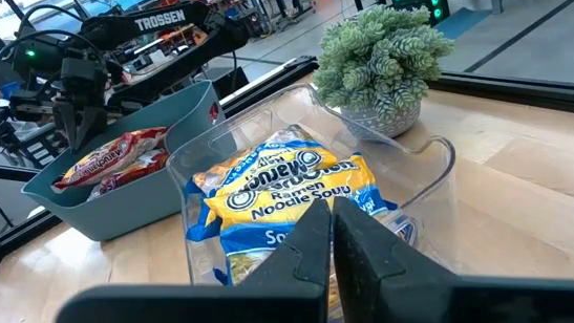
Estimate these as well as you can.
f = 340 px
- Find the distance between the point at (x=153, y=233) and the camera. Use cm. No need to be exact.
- 48 cm
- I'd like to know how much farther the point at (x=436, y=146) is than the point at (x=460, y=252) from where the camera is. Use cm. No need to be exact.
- 12 cm
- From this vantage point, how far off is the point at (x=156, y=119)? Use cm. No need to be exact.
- 59 cm
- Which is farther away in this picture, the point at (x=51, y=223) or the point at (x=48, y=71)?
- The point at (x=51, y=223)
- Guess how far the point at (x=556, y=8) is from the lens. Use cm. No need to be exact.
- 223 cm
